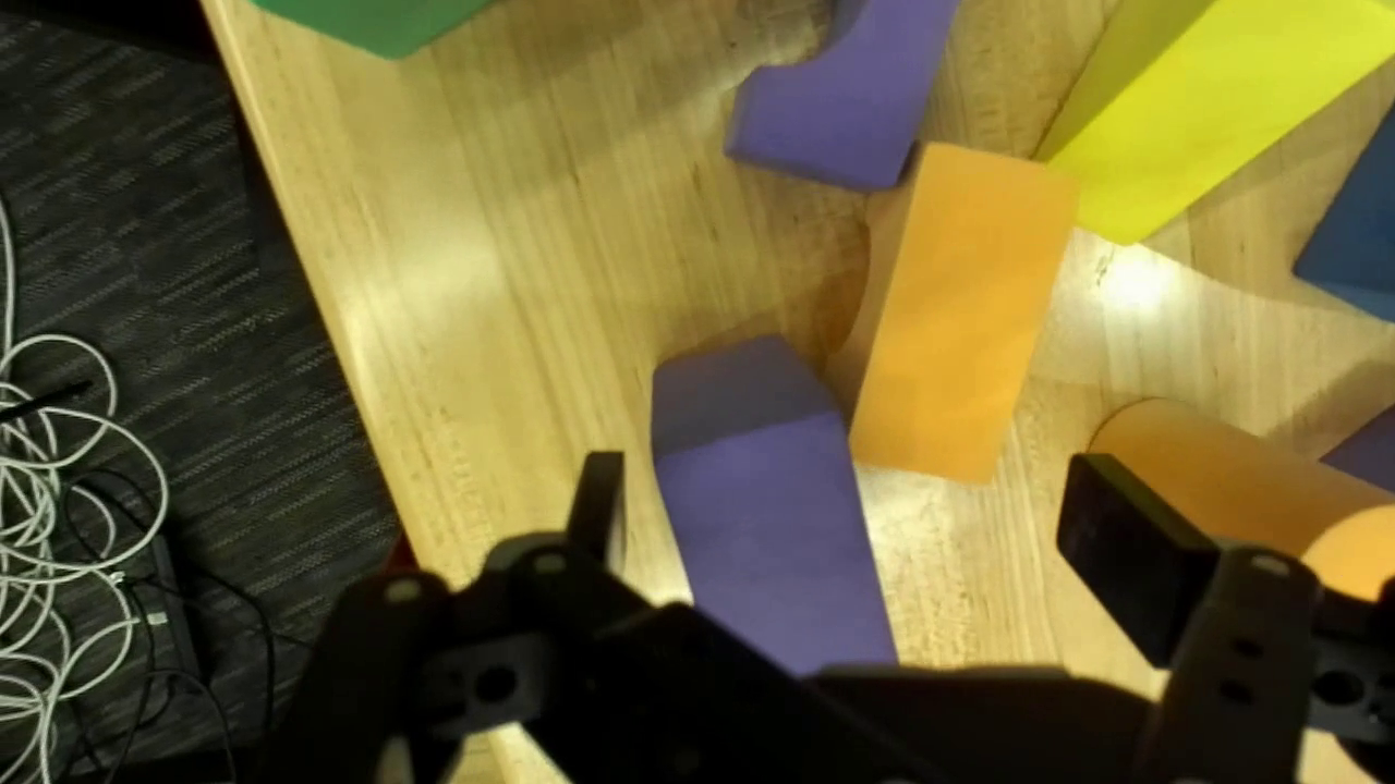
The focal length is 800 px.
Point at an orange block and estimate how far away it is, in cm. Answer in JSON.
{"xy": [965, 316], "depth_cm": 18.8}
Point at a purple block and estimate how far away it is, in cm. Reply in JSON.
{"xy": [768, 534], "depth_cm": 15.9}
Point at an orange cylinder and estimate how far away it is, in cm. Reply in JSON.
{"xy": [1220, 479], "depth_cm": 19.5}
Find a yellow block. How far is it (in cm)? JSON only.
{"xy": [1188, 120], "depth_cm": 18.5}
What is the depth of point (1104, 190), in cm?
20.4
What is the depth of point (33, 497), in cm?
114.1
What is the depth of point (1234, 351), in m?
0.238
